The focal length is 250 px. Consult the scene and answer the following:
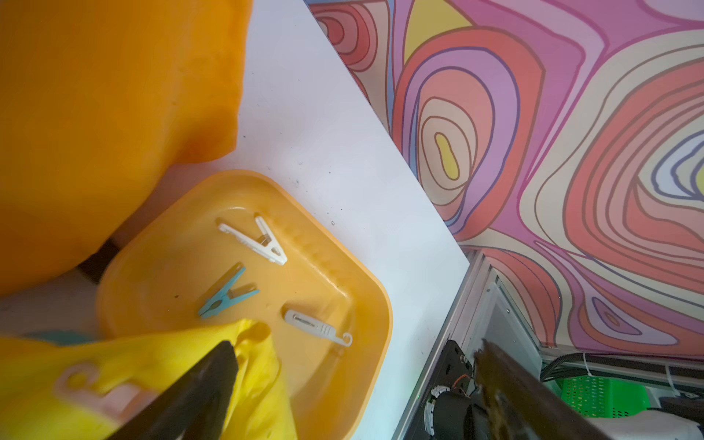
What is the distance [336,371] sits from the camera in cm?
29.0

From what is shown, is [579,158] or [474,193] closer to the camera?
[579,158]

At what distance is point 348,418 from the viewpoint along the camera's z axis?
0.237 metres

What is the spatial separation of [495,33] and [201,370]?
0.457 m

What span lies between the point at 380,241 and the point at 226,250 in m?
0.222

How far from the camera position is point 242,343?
0.155m

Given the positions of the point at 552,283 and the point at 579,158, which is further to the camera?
the point at 552,283

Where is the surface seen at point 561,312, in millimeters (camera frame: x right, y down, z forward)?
(429, 185, 507)

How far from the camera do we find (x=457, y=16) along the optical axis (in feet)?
1.173

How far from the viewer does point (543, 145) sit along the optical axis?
37.1 centimetres

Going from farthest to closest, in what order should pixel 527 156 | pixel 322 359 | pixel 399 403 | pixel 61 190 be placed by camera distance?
1. pixel 527 156
2. pixel 399 403
3. pixel 322 359
4. pixel 61 190

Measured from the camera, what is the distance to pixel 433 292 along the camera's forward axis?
43.3cm

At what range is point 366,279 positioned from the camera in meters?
0.291

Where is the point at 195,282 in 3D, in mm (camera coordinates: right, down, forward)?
(-156, 61, 242)

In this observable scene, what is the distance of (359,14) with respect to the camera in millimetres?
447

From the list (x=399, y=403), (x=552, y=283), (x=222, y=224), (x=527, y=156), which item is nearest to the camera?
(x=222, y=224)

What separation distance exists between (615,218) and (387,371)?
39.6 cm

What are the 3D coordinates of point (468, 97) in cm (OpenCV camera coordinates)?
(18.8, -18.2, 40.2)

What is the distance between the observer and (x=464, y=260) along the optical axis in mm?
502

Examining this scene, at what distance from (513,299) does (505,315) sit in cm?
6.0

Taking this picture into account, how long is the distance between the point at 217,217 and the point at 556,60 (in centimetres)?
45.2

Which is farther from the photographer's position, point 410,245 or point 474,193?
point 474,193

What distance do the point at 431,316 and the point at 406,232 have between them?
0.454ft
